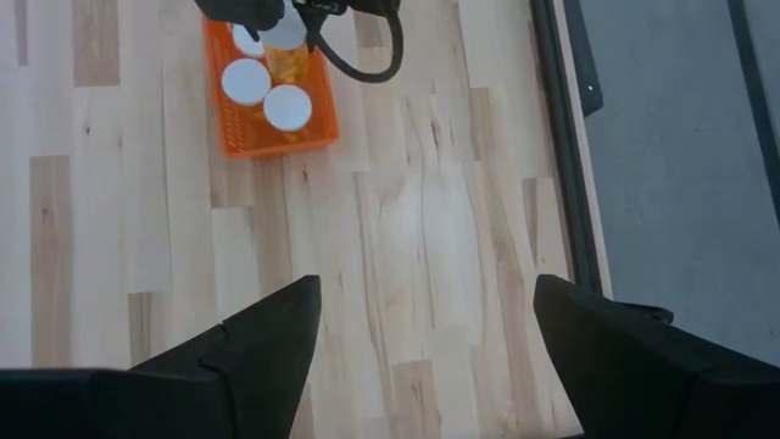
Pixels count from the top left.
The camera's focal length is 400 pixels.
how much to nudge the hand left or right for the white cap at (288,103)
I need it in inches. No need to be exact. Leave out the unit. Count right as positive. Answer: -4
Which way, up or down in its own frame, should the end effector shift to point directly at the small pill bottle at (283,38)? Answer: up
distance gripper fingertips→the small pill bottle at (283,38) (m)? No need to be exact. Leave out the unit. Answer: 0.29
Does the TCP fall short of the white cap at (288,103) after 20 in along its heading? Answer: no
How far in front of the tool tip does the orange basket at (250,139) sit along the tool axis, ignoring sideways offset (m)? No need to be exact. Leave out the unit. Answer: 0.34
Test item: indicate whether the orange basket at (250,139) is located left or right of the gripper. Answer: left
